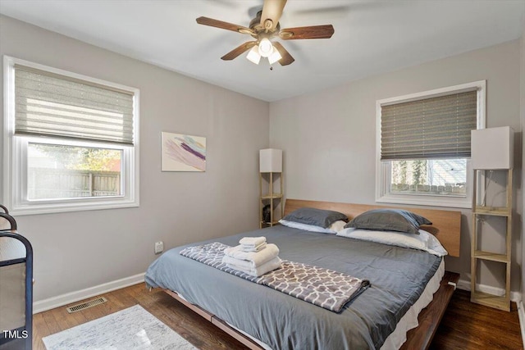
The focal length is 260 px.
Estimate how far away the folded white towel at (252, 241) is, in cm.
194.8
